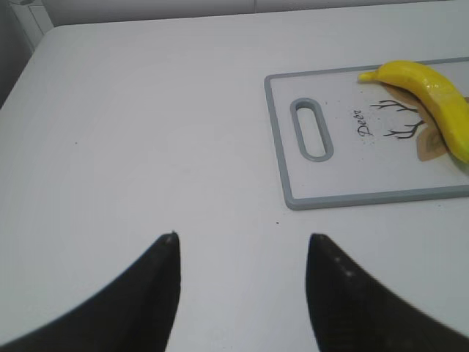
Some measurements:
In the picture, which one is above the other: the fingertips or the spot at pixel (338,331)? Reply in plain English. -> The fingertips appear above the spot at pixel (338,331) in the picture.
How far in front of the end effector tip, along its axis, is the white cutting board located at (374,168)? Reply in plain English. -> The forward distance from the fingertips along the gripper's pointing direction to the white cutting board is 28 cm.
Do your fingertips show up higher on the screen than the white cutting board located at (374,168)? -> No.
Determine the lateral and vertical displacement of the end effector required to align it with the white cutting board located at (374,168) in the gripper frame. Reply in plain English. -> In the tool frame, pointing the fingers straight at the white cutting board located at (374,168) calls for a shift of 15 cm right and 7 cm down.
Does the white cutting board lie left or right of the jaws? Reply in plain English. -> With respect to the fingers, the white cutting board is located on the right.
